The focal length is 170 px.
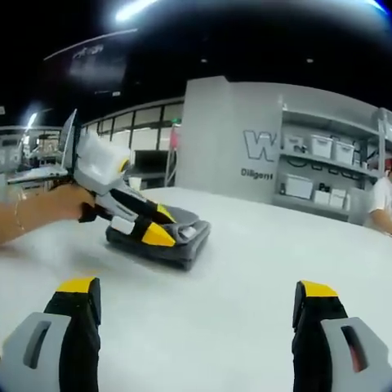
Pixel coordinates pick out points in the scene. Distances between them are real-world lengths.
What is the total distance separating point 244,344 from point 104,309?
0.172 metres

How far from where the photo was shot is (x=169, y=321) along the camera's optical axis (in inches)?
6.45

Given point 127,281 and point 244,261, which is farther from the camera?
point 244,261

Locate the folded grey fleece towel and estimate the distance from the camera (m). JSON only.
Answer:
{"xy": [181, 252], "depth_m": 0.268}

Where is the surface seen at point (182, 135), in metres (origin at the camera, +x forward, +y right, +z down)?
(2.963, -0.236, -1.093)

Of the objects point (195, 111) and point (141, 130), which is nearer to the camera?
point (195, 111)

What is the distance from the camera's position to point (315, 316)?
0.197 ft

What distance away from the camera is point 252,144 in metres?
2.584

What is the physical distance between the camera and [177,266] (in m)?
0.293

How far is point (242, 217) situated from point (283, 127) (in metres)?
2.294

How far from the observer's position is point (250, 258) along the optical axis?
1.123 feet

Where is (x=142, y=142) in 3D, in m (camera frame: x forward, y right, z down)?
(4.278, -1.404, -1.429)

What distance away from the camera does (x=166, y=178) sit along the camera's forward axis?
2994 mm

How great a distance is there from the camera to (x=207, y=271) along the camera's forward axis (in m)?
0.285

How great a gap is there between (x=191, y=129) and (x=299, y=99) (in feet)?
6.427

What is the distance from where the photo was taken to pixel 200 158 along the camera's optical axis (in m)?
2.893

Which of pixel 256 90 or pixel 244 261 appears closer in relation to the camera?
pixel 244 261

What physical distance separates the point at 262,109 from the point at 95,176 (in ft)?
9.530
